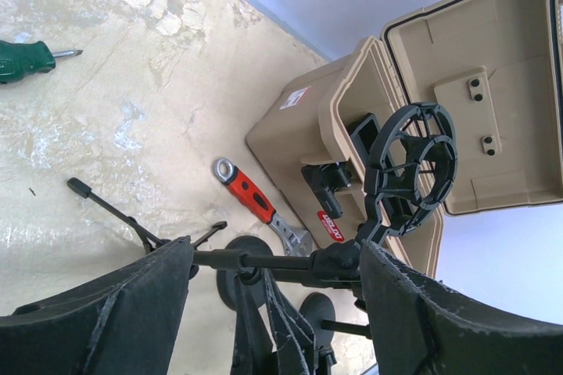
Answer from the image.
Should the end effector go left or right so it's aligned with the red-handled wrench at x=251, y=196? Use a full sentence. Compared with the jaws, the red-handled wrench at x=251, y=196 is off to the left.
How far should the hand move laterally to line up with the green screwdriver at x=5, y=61? A rough figure will do. Use a full sentence. The lateral shift required before the jaws line up with the green screwdriver at x=5, y=61 is 23cm to the left.
After going 40cm forward, am I still short of the red-handled wrench at x=251, y=196? No
